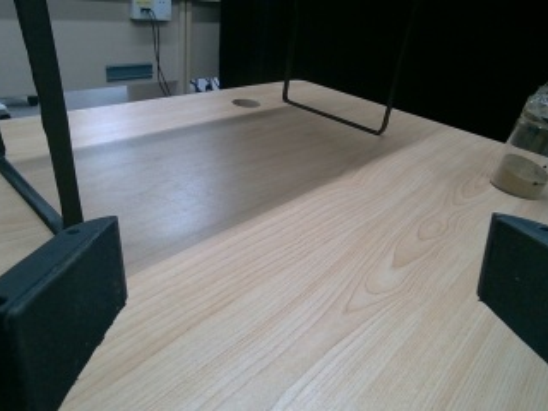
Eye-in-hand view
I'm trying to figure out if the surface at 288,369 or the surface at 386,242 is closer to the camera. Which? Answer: The surface at 288,369, I think.
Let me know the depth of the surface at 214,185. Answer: The camera is 449 millimetres from the surface at 214,185.
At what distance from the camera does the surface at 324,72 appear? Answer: The surface at 324,72 sits about 1527 millimetres away.
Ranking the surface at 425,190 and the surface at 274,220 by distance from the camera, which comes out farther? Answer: That would be the surface at 425,190.
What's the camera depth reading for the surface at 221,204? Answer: It's roughly 413 millimetres from the lens.
